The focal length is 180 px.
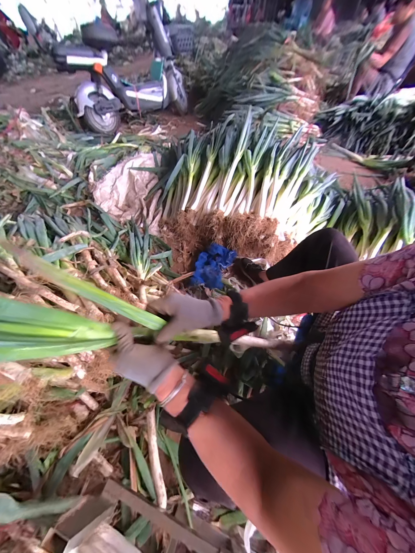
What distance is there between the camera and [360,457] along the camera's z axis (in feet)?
0.599

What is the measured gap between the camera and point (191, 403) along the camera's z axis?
0.837 feet

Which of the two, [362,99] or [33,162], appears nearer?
[33,162]

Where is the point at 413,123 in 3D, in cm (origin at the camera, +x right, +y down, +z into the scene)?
(168.5, -125.3, 145.1)

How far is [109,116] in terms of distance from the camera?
169.4 centimetres

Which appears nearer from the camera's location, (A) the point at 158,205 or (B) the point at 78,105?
(A) the point at 158,205

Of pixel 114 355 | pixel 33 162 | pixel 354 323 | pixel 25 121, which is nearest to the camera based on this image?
pixel 354 323

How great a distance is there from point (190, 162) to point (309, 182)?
28.46 inches

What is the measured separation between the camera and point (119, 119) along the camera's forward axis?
1.770 metres

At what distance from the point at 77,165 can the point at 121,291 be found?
130.7 cm

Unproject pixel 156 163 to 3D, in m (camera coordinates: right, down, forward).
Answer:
(-0.387, -0.854, 1.337)

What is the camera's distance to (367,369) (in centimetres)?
18.5

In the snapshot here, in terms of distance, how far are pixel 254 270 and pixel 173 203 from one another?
26.89 inches

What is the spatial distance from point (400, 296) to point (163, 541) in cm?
66.7

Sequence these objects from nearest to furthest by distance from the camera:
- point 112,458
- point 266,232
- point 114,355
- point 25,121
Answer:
point 114,355
point 112,458
point 266,232
point 25,121

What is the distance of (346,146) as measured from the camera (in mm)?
1599

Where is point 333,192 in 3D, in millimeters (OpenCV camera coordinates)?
(883, -591, 1243)

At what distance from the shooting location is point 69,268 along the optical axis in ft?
1.983

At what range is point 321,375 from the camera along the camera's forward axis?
10.31 inches

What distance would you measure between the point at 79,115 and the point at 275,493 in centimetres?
247.1

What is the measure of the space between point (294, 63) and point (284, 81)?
41.5 centimetres

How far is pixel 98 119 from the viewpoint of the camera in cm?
166.7

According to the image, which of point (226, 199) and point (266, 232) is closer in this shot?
point (266, 232)
